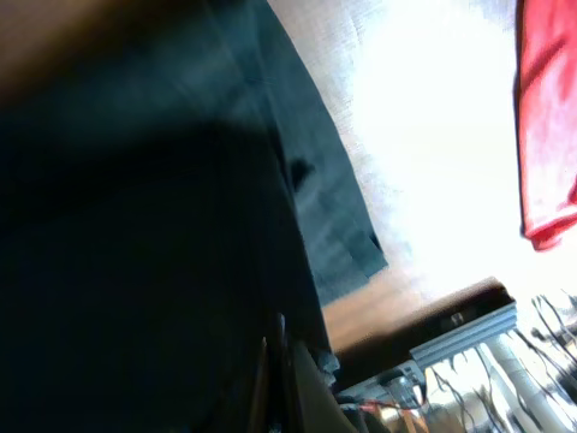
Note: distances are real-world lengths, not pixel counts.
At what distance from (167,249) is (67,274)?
0.169 ft

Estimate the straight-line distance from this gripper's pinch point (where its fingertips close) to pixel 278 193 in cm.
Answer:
9.2

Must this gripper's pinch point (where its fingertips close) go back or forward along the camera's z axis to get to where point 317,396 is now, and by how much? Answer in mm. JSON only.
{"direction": "back", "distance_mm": 30}

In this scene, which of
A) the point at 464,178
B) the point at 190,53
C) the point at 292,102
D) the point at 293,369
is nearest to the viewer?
the point at 293,369

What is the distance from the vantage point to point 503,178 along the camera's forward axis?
0.254 m

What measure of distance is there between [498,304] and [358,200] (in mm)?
203

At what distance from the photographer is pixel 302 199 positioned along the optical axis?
208 mm

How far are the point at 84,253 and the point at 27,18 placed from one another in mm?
104

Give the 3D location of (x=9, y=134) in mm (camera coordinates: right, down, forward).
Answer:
(-116, -34, 156)

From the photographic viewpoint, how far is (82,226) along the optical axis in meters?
0.186

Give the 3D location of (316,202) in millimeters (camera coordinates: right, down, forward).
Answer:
(15, -8, 216)

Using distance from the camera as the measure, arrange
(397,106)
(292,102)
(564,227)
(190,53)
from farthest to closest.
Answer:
(564,227) → (397,106) → (292,102) → (190,53)

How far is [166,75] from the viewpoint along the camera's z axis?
0.154 m

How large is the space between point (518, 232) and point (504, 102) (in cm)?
13.1

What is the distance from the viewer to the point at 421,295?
0.329 meters

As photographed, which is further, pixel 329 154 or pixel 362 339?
pixel 362 339

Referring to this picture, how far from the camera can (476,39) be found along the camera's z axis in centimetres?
18.1

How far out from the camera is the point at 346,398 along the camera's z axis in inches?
14.06

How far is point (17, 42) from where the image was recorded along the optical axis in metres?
0.135

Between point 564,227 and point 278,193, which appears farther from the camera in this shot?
point 564,227

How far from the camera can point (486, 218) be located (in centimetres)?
27.9

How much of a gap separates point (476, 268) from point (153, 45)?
29.1 cm

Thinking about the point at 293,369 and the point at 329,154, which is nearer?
the point at 293,369

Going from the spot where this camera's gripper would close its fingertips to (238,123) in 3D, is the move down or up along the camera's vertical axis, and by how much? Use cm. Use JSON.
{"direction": "up", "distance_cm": 7.6}

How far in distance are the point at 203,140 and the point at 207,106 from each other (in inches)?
0.68

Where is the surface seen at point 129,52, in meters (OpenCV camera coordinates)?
(-0.061, -0.062, 0.145)

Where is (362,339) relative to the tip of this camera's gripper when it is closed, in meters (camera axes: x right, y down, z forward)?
(0.071, 0.078, 0.263)
